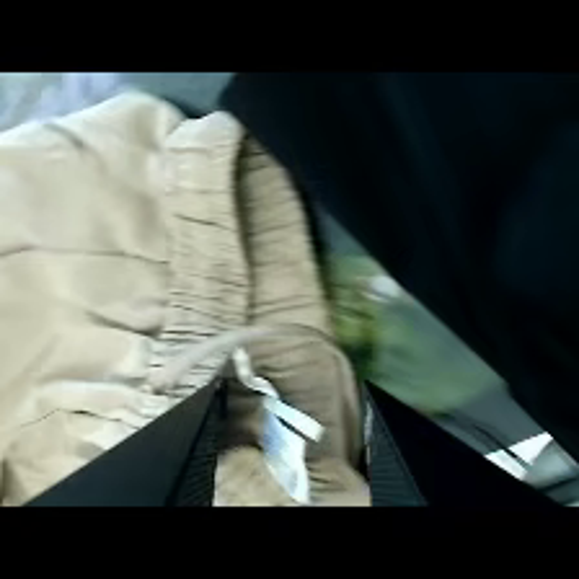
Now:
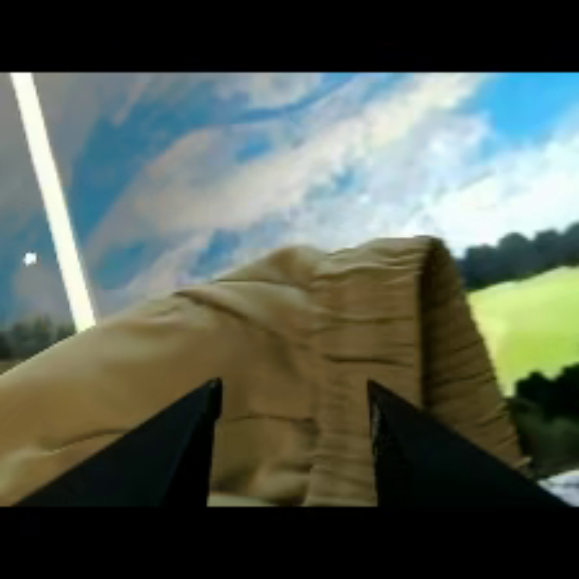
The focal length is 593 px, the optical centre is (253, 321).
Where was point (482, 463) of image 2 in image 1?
on the gripper
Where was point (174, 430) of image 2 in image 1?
on the gripper
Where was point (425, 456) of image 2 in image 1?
on the gripper
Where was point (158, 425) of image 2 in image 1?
on the gripper
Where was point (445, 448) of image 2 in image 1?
on the gripper
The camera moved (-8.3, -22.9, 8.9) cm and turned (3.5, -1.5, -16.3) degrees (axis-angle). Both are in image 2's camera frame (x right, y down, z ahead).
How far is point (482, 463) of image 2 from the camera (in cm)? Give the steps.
Same point in image 1: it moves with the camera, so can't triangulate
Estimated depth ≈ 12.1 cm
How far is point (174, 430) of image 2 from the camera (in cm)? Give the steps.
Same point in image 1: it moves with the camera, so can't triangulate
Estimated depth ≈ 13.7 cm
